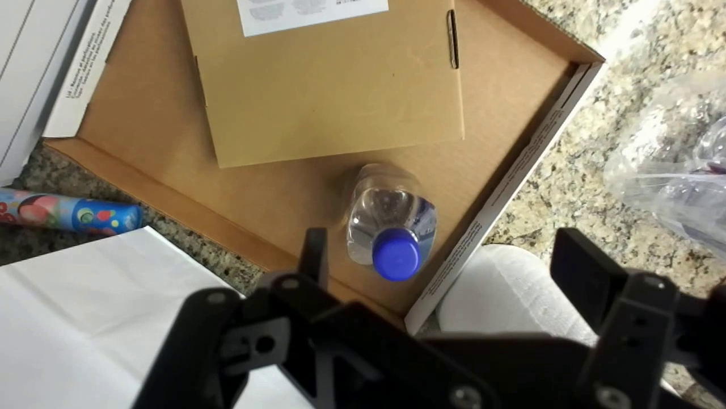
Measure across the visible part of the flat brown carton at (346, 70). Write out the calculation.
Actual size ≈ 22.7 cm
Edge pixels: (201, 84), (458, 60)
Size in pixels = √((458 − 201)² + (84 − 60)²) = 258 px
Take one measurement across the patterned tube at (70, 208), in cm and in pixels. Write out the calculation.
Actual size ≈ 3.3 cm
Edge pixels: (68, 230), (72, 197)
Size in pixels = √((72 − 68)² + (230 − 197)²) = 33 px
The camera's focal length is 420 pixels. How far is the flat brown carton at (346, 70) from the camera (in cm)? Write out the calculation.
Distance = focal length × actual size / size in pixels = 420 × 22.7 / 258 = 37.0 cm
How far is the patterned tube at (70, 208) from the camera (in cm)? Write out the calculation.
Distance = focal length × actual size / size in pixels = 420 × 3.3 / 33 = 42.0 cm
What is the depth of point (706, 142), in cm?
41.7
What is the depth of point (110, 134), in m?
0.414
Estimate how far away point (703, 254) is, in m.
0.448
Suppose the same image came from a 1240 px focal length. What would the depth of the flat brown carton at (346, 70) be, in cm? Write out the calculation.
Distance = focal length × actual size / size in pixels = 1240 × 22.7 / 258 = 109.1 cm
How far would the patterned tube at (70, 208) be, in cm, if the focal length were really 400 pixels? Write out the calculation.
Distance = focal length × actual size / size in pixels = 400 × 3.3 / 33 = 40.0 cm
